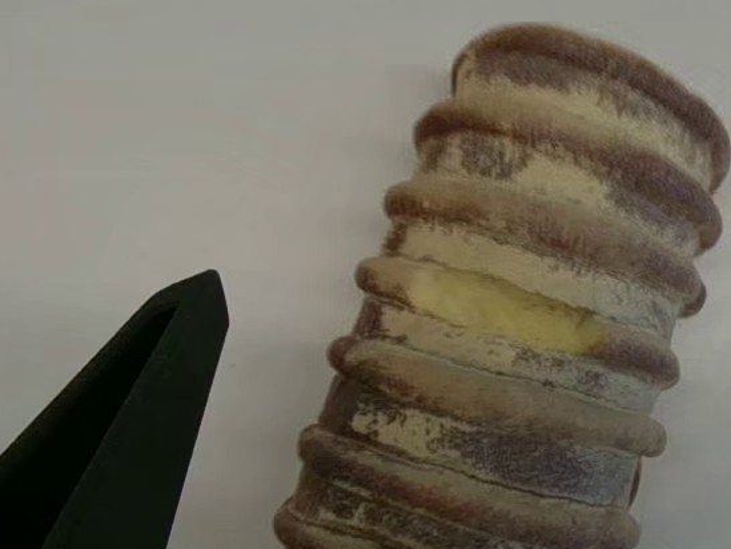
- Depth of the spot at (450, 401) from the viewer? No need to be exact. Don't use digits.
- Fourteen centimetres
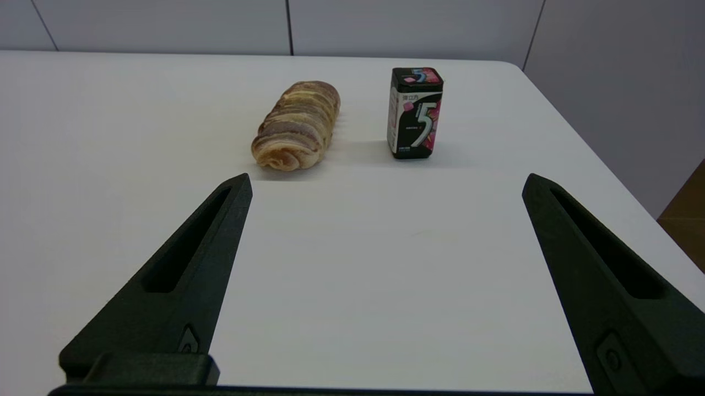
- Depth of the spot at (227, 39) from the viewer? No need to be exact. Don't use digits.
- Fifty-nine centimetres
